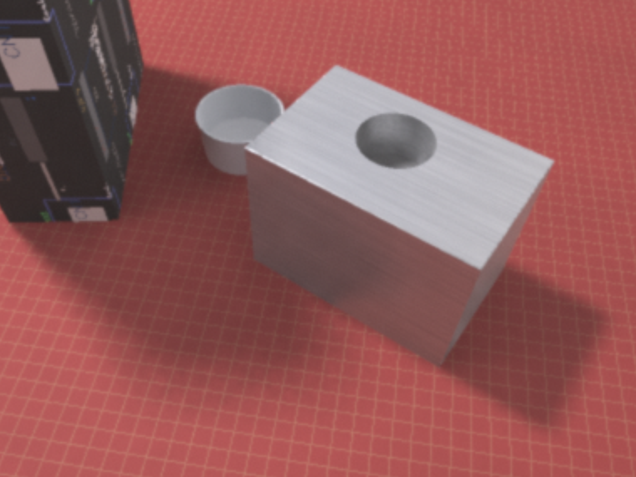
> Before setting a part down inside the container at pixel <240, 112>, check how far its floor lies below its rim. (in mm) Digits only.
21
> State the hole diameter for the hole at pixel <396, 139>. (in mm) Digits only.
34
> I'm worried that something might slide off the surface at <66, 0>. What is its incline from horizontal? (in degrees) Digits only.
90
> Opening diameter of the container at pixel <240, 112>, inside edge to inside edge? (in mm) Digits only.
46
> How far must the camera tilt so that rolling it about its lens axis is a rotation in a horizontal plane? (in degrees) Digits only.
39
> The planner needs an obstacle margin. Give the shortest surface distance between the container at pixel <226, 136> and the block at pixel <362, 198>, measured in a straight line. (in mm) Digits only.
31
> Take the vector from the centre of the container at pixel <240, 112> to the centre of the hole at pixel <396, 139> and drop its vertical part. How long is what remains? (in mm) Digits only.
106
